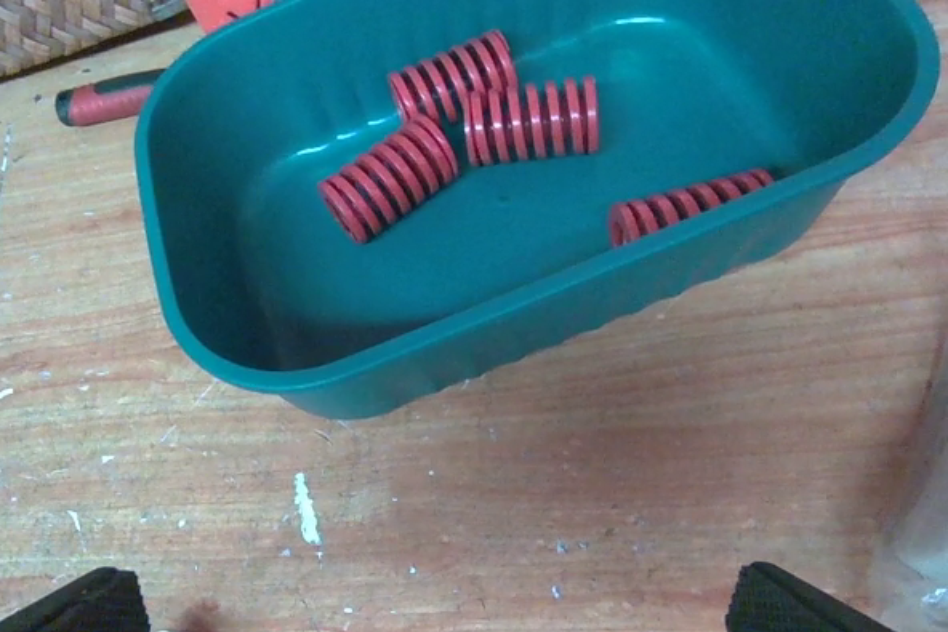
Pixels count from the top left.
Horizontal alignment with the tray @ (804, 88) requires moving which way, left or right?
right

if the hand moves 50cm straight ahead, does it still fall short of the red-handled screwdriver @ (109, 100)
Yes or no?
no

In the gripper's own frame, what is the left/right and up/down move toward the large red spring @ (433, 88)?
left: 0.4cm, then up: 6.5cm

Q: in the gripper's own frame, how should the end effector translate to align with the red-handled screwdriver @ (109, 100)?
left: 17.1cm, then up: 5.9cm

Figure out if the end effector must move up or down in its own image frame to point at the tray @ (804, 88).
up

